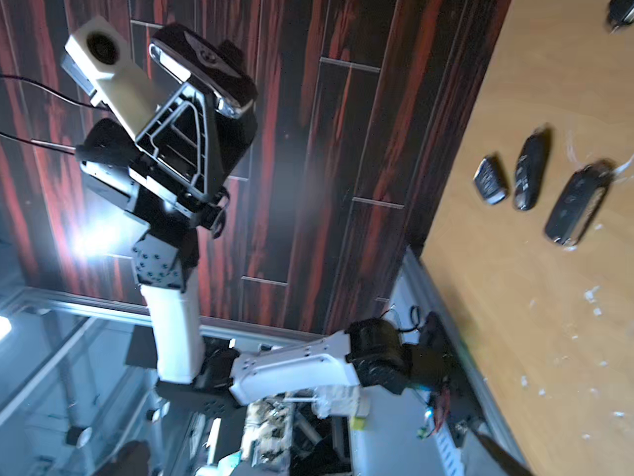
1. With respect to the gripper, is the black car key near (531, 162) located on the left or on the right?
Right
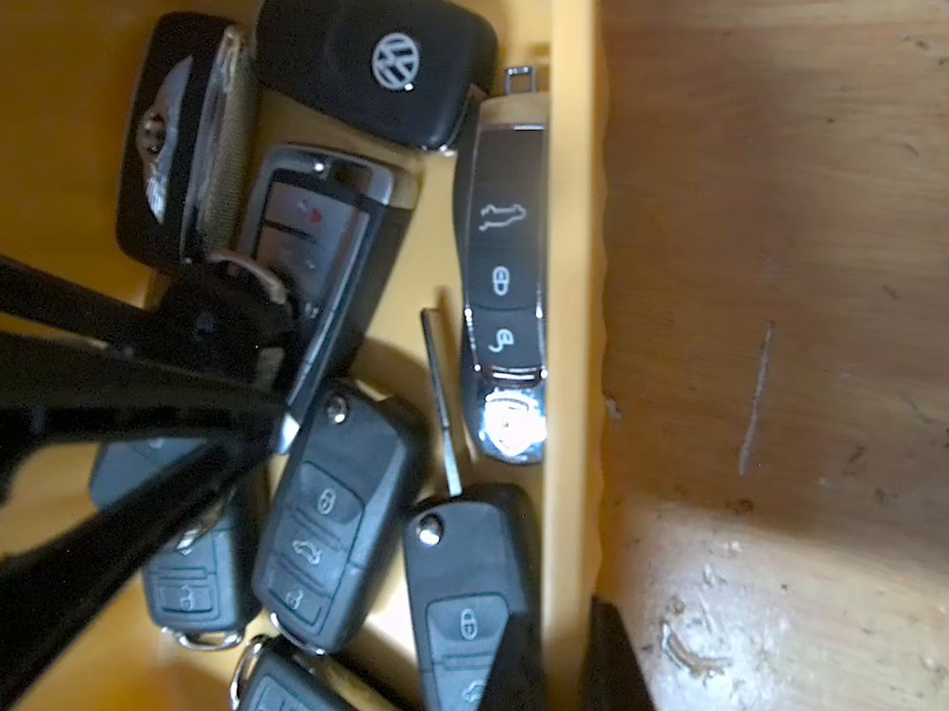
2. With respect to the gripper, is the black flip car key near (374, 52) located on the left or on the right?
Left
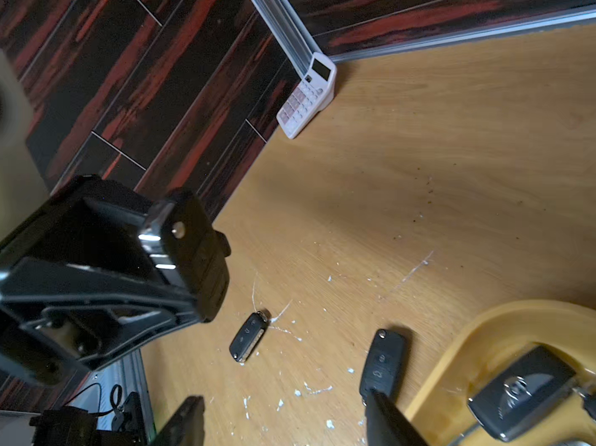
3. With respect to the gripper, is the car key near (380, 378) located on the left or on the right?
Right
